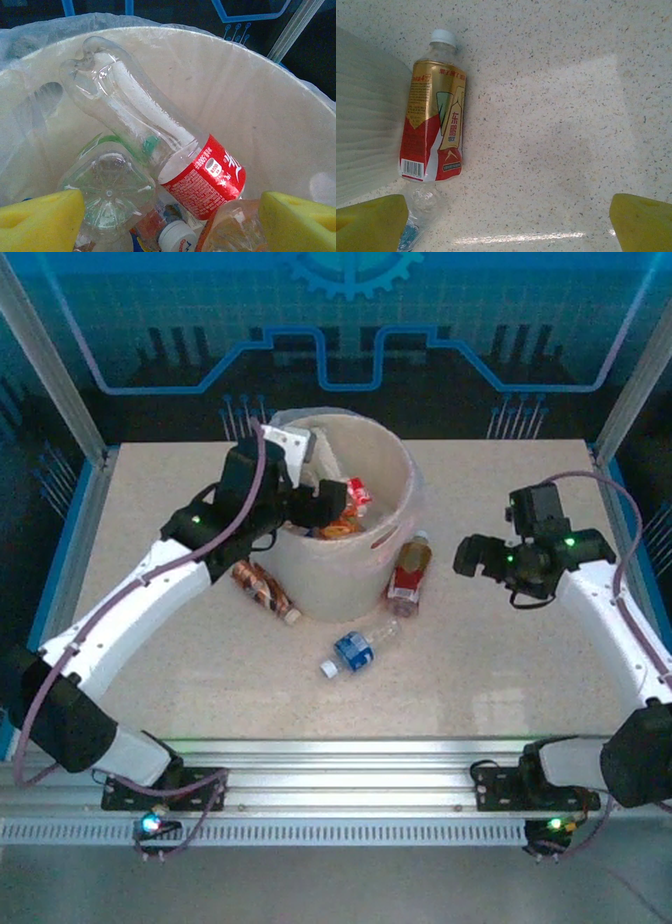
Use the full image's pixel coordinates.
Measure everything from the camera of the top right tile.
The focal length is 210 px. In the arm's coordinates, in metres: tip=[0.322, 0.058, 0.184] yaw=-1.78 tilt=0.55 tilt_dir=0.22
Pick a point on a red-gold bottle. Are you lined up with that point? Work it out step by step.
Red-gold bottle: pixel (433, 123)
Spot straight below the gripper: (541, 160)
Error right in the image ≈ -0.111 m
Error up in the image ≈ 0.046 m
Image right, in the arm's axes = (cos(yaw), sin(yaw)) = (cos(-1.78), sin(-1.78)) = (-0.208, -0.978)
Image up, in the arm's axes = (-sin(yaw), cos(yaw)) = (0.978, -0.208)
Move = error right * image right + error up * image up = -0.111 * (-0.208, -0.978) + 0.046 * (0.978, -0.208) = (0.068, 0.099) m
Goal = tip + move = (0.322, 0.058) + (0.068, 0.099) = (0.390, 0.157) m
Length of the move = sqrt(0.068^2 + 0.099^2) = 0.120 m
Lined up (within 0.02 m)? 0.120 >= 0.02, so no
